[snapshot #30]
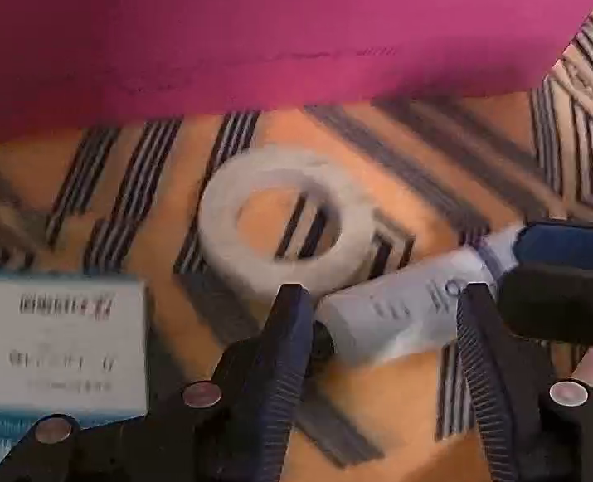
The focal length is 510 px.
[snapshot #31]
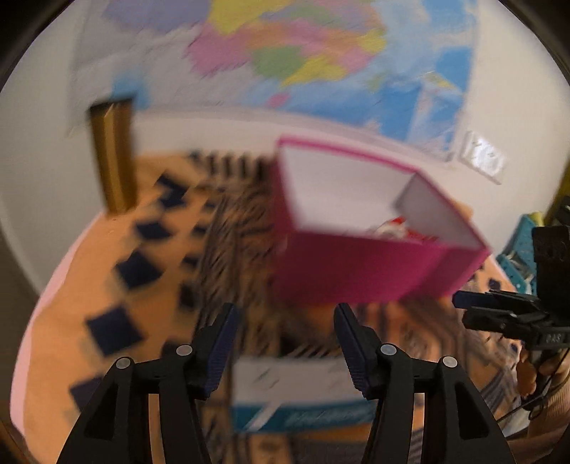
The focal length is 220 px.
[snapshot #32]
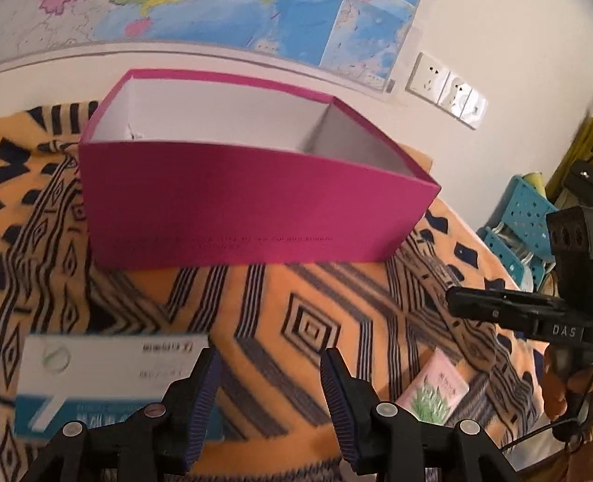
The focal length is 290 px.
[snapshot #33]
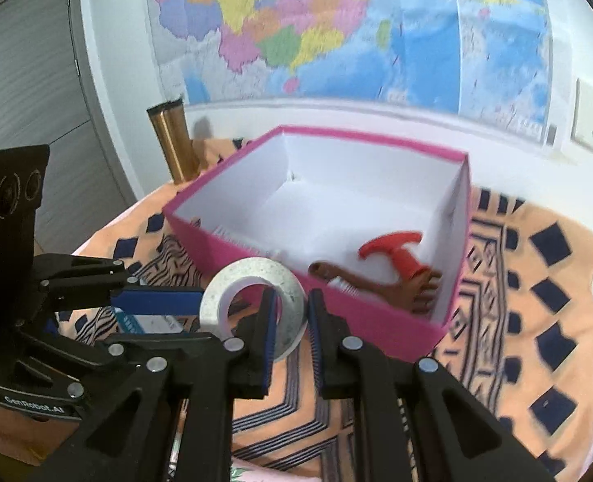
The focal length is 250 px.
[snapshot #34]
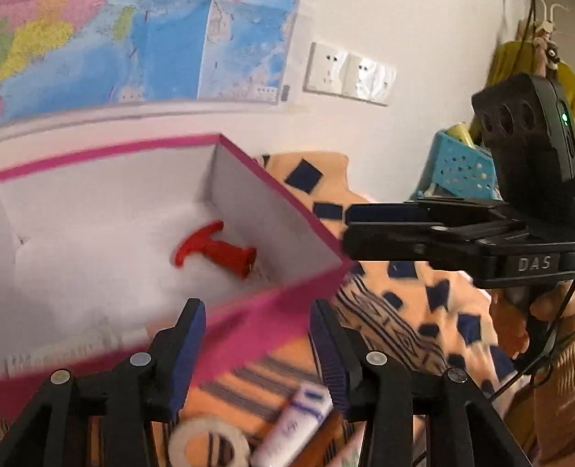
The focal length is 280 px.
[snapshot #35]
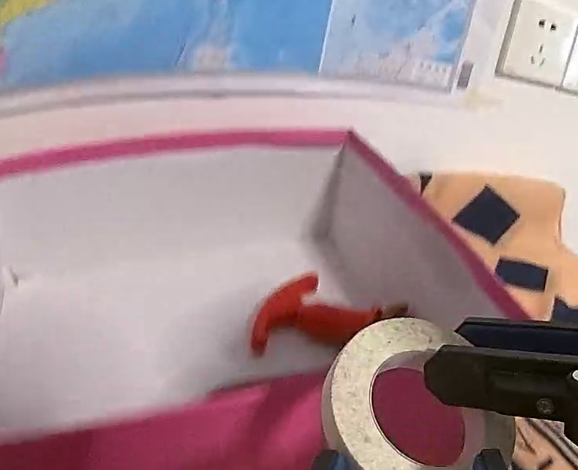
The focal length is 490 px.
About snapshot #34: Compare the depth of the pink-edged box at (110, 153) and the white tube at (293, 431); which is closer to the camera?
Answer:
The white tube.
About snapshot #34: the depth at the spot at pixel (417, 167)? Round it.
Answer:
About 0.81 metres.
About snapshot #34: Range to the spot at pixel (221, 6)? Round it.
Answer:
About 0.26 metres.
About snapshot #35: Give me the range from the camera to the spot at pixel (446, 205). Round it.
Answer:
About 0.46 metres.
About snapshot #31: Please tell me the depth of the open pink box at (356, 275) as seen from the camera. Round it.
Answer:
About 0.20 metres.
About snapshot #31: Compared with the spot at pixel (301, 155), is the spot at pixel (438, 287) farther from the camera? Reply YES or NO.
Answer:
NO.
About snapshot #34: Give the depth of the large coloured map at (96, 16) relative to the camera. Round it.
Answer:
About 0.18 metres.
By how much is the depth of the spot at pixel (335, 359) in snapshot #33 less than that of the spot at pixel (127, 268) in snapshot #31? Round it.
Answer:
0.14 metres.
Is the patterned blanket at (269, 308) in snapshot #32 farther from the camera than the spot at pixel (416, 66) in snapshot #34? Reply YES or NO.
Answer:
NO.
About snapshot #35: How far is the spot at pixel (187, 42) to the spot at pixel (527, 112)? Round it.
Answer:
About 0.34 metres.
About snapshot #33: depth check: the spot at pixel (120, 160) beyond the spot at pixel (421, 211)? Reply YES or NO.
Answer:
YES.
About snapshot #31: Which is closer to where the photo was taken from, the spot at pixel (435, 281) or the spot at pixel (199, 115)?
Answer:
The spot at pixel (435, 281).
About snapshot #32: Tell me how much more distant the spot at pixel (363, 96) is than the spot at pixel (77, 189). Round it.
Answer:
About 0.22 metres.
